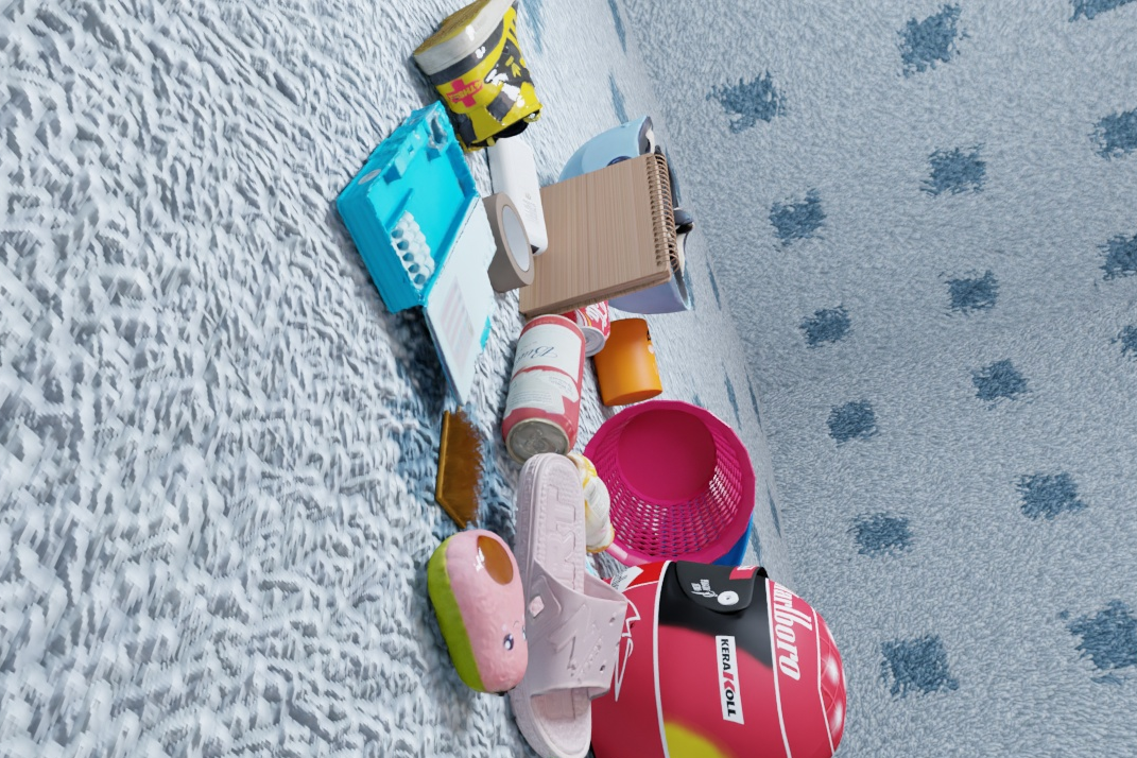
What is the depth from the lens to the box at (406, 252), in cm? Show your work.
Opposite edges: (366, 161), (468, 396)
Physical size parallel to the image plane ≈ 20.4 cm
Size in the image = √((468 − 366)² + (396 − 161)²) = 256 px
Focal length ≈ 970 px
Depth = focal length × physical size / size in the image = 970 × 20.4 / 256 = 77.3 cm
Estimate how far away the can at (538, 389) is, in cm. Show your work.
Opposite edges: (539, 315), (522, 462)
Physical size parallel to the image plane ≈ 13.7 cm
Size in the image = √((539 − 522)² + (462 − 315)²) = 148 px
Depth = focal length × physical size / size in the image = 970 × 13.7 / 148 = 89.8 cm
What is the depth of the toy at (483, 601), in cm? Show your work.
Opposite edges: (460, 531), (503, 693)
Physical size parallel to the image plane ≈ 11.2 cm
Size in the image = √((503 − 460)² + (693 − 531)²) = 168 px
Depth = focal length × physical size / size in the image = 970 × 11.2 / 168 = 64.7 cm
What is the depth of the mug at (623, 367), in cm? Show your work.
Opposite edges: (616, 320), (633, 403)
Physical size parallel to the image plane ≈ 11.1 cm
Size in the image = √((633 − 616)² + (403 − 320)²) = 85 px
Depth = focal length × physical size / size in the image = 970 × 11.1 / 85 = 126.7 cm
